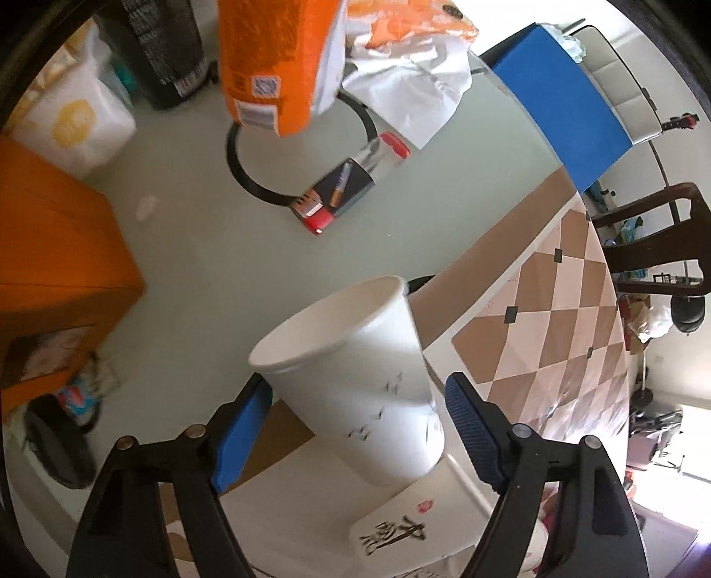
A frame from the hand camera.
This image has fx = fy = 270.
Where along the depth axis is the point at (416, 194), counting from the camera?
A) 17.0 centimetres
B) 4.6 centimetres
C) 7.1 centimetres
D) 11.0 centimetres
A)
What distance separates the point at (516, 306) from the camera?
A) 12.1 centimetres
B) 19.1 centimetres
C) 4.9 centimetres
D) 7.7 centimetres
B)
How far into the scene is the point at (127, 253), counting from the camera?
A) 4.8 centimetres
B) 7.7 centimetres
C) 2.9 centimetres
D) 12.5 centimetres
D)
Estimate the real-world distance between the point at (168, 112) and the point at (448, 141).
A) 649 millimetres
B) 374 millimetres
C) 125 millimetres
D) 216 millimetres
D)
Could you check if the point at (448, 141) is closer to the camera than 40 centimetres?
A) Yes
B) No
A)
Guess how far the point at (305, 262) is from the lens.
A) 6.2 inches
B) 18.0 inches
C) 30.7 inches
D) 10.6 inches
A)
